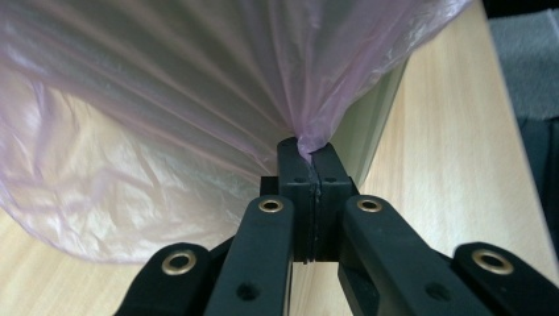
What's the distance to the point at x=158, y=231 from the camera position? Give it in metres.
Roughly 0.209 m from the viewpoint.
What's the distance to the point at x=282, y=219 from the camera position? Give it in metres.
Roughly 0.070 m from the viewpoint.
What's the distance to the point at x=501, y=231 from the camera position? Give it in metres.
Roughly 0.180 m from the viewpoint.
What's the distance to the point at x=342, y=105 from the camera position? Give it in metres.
Roughly 0.107 m from the viewpoint.
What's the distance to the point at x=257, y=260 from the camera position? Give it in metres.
Roughly 0.057 m from the viewpoint.
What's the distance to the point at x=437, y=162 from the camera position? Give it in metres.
Roughly 0.215 m from the viewpoint.
